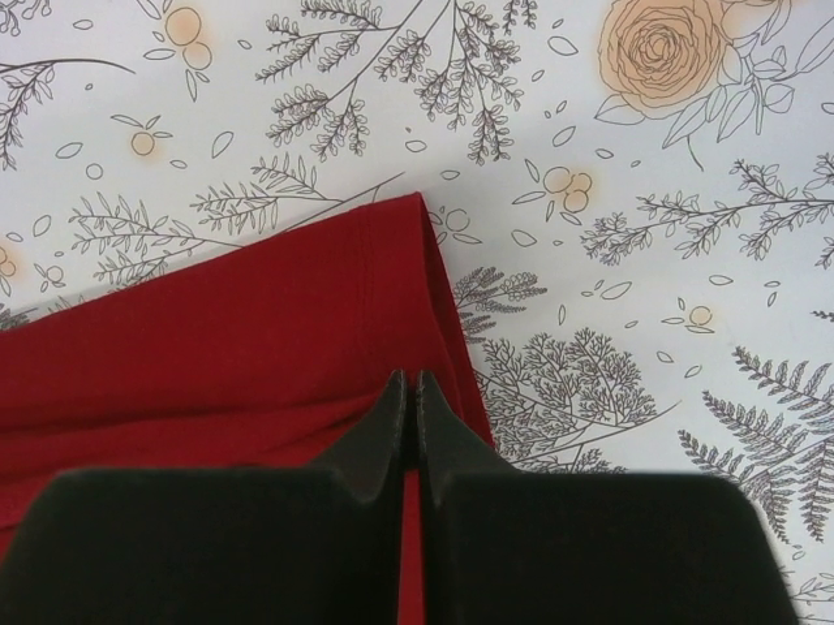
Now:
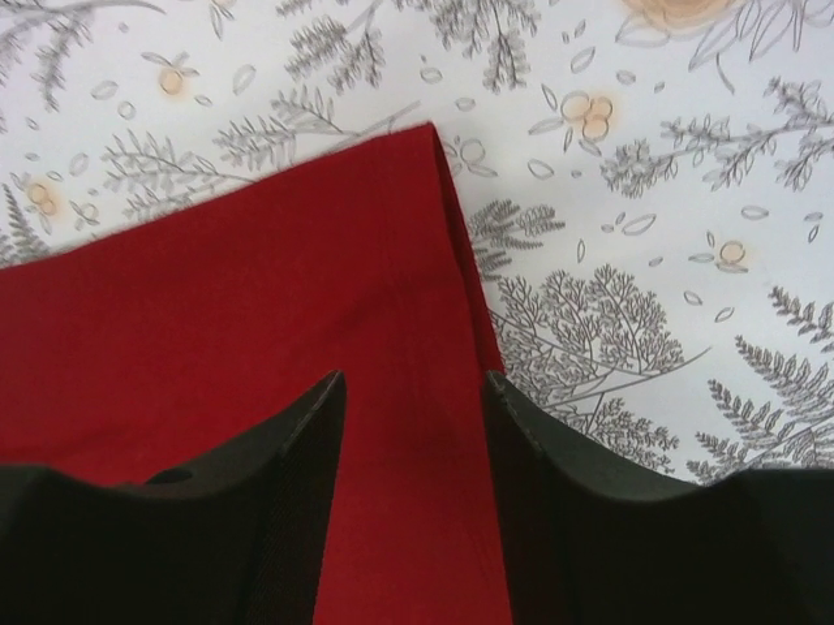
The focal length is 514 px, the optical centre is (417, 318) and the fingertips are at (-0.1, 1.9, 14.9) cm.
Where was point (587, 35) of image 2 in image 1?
[568, 113]
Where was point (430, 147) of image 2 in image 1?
[418, 216]
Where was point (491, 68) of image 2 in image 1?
[476, 141]
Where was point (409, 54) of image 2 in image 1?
[394, 124]
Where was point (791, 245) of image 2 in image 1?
[752, 309]
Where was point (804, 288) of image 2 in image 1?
[764, 347]
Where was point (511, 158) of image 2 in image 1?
[495, 227]
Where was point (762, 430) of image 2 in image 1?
[726, 473]
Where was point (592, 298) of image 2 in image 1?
[572, 358]
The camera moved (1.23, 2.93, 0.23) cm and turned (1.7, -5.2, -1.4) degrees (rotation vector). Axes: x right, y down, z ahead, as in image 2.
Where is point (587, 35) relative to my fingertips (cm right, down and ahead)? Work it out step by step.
Match in image 1: (568, 113)
Lens distortion: small
Corrected for the turn = (568, 113) rotated by (-1.7, 5.2, 1.4) degrees = (623, 129)
Disparity in y = 129 - 35 = 94 px
Pixels from centre = 129 - 318 = -189 px
Depth = (focal length * move down - pixels from centre * move ahead) / disparity = (514 * 2.93 - (-189) * 0.23) / 94 = (1506.02 - (-43.47)) / 94 = 1549.49 / 94 = 16.5 cm
Right of the camera = (x - centre x) * depth / focal length = (587 - 417) * 16.5 / 514 = 5.5 cm
Down from the camera = (y - centre y) * depth / focal length = (35 - 318) * 16.5 / 514 = -9.1 cm
From the fingertips = (right, down, depth) - fingertips = (5.5, -9.1, 16.5) - (-0.1, 1.9, 14.9) = (5.6, -11.0, 1.6) cm
Between the fingers? no
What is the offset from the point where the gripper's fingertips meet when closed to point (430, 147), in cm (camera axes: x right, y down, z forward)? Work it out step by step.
Match in image 1: (418, 216)
Lens distortion: small
Corrected for the turn = (418, 216) rotated by (-1.7, 5.2, 1.4) degrees = (467, 232)
Disparity in y = 232 - 147 = 85 px
Pixels from centre = 232 - 318 = -86 px
Depth = (focal length * move down - pixels from centre * move ahead) / disparity = (514 * 2.93 - (-86) * 0.23) / 85 = (1506.02 - (-19.78)) / 85 = 1525.8 / 85 = 18.0 cm
Right of the camera = (x - centre x) * depth / focal length = (430 - 417) * 18.0 / 514 = 0.5 cm
Down from the camera = (y - centre y) * depth / focal length = (147 - 318) * 18.0 / 514 = -6.0 cm
From the fingertips = (right, down, depth) - fingertips = (0.5, -6.0, 18.0) - (-0.1, 1.9, 14.9) = (0.6, -7.9, 3.1) cm
Between the fingers? no
